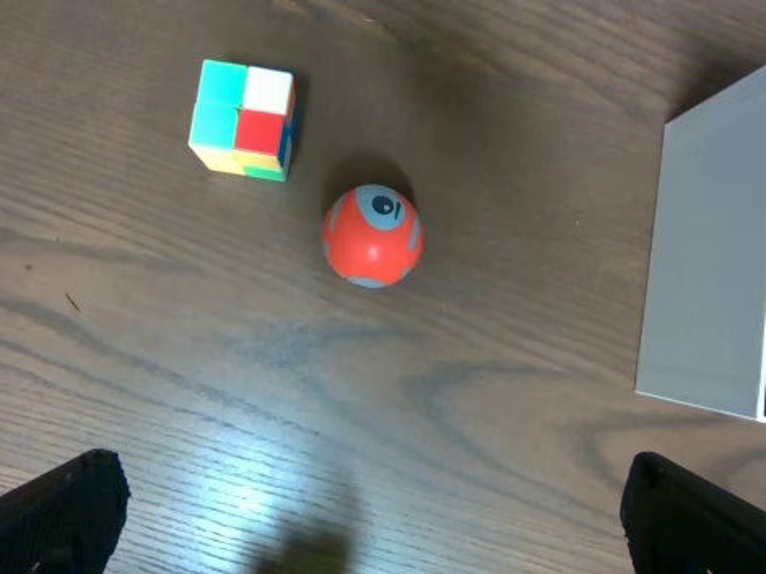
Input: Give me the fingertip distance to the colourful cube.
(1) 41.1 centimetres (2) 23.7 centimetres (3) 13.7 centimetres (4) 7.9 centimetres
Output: 2
